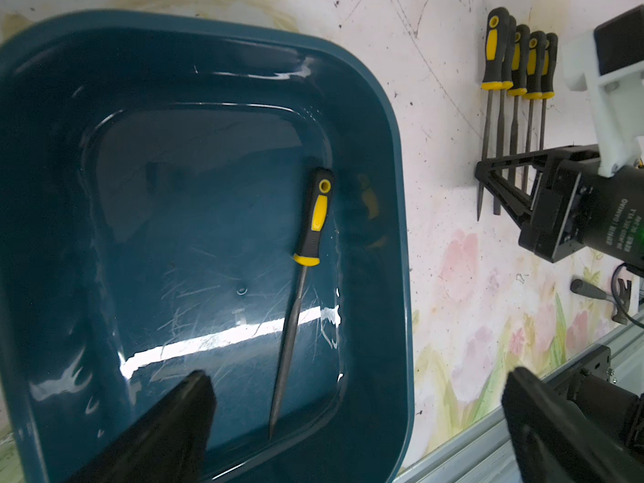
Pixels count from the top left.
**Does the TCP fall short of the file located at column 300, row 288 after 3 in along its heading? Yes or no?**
yes

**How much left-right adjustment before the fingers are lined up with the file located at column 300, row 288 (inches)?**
1.6 to the left

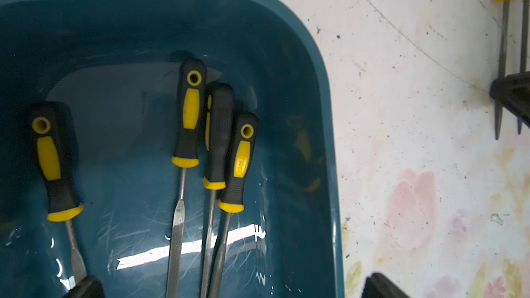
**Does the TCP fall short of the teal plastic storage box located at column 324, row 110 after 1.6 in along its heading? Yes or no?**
yes

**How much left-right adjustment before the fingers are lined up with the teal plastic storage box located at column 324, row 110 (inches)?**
1.7 to the right

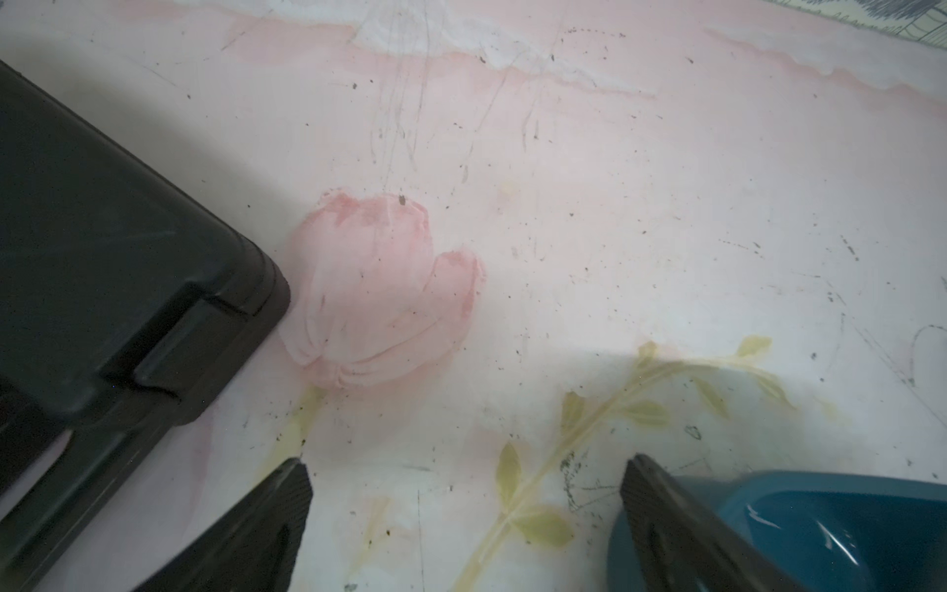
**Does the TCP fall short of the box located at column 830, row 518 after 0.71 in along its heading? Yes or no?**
yes

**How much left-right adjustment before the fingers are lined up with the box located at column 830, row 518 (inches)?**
7.5 to the right

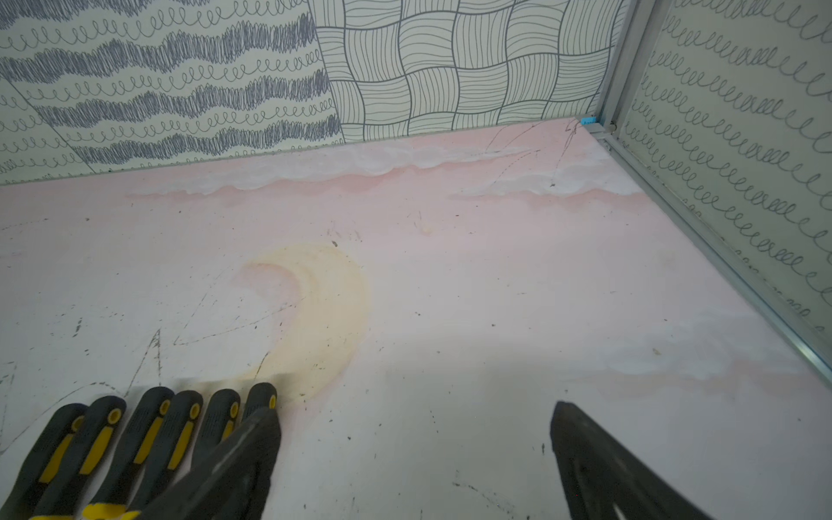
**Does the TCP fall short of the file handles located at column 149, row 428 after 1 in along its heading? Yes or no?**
yes

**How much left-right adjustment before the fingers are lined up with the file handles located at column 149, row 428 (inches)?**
6.4 to the left

